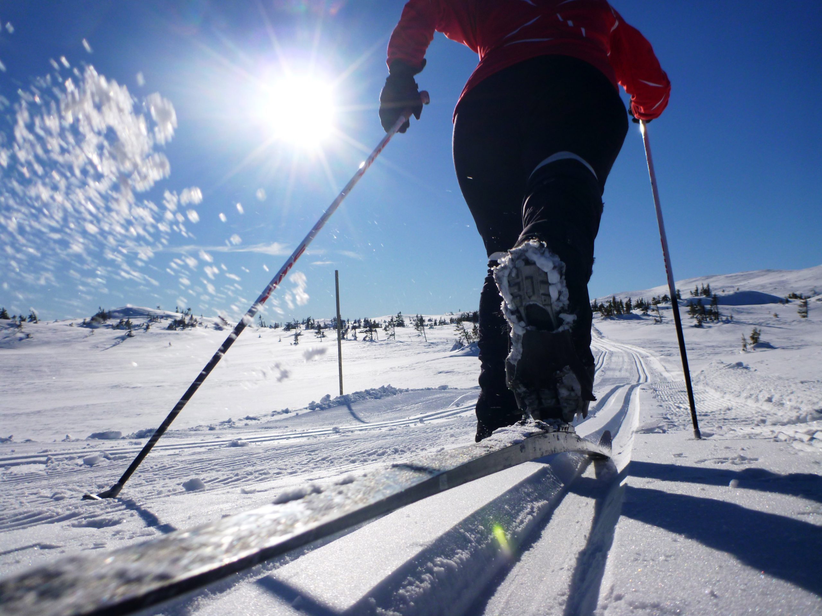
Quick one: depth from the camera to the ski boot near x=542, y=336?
69.7 centimetres

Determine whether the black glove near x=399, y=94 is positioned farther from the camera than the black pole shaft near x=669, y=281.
no

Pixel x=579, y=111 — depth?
87.6 centimetres

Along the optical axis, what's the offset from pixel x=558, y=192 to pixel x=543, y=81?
12.3 centimetres

